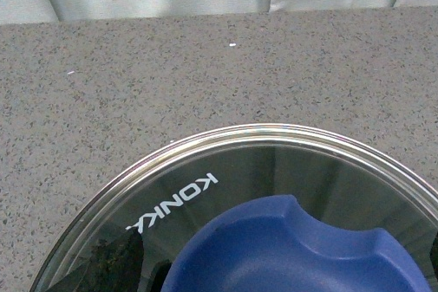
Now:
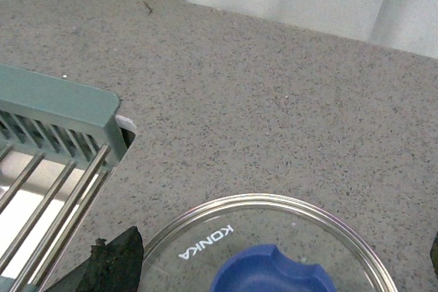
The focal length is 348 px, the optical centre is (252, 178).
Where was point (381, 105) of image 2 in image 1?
[59, 97]
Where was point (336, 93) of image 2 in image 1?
[6, 98]
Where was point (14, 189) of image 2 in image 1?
out of view
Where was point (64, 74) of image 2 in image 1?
out of view
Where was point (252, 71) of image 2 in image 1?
out of view
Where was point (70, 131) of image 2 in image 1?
out of view
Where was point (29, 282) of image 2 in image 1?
out of view
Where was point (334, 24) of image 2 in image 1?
[2, 12]
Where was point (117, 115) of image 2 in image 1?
out of view
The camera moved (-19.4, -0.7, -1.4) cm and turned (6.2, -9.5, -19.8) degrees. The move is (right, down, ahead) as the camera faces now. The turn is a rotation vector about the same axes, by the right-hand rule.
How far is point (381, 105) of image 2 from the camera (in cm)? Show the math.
Same point in image 1: (59, 97)
Lens distortion: small
Corrected for the turn = (59, 97) rotated by (-6.2, 9.5, 19.8) degrees = (160, 94)
Shift in x = 160 - 381 = -221 px
Pixels from centre = 160 - 252 = -92 px
Depth = (focal length * move right - pixels from centre * move ahead) / shift = (348 * (-19.4) - (-92) * (-1.4)) / (-221) = (-6751.2 - 128.8) / (-221) = -6880 / (-221) = 31.1 cm
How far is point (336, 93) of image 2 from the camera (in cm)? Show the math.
Same point in image 1: (6, 98)
Lens distortion: small
Corrected for the turn = (6, 98) rotated by (-6.2, 9.5, 19.8) degrees = (118, 81)
Shift in x = 118 - 336 = -218 px
Pixels from centre = 118 - 252 = -134 px
Depth = (focal length * move right - pixels from centre * move ahead) / shift = (348 * (-19.4) - (-134) * (-1.4)) / (-218) = (-6751.2 - 187.6) / (-218) = -6938.8 / (-218) = 31.8 cm
